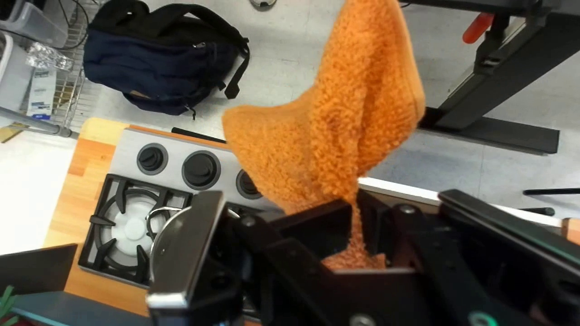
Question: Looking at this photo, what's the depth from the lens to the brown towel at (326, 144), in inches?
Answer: about 5.9 in

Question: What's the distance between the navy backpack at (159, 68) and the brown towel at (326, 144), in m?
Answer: about 0.814 m

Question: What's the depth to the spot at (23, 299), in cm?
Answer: about 38.2 cm

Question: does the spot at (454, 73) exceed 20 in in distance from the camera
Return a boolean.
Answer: true

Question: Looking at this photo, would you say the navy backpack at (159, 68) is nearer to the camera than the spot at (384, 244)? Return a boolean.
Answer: false

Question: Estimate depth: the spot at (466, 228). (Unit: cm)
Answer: about 11.7 cm

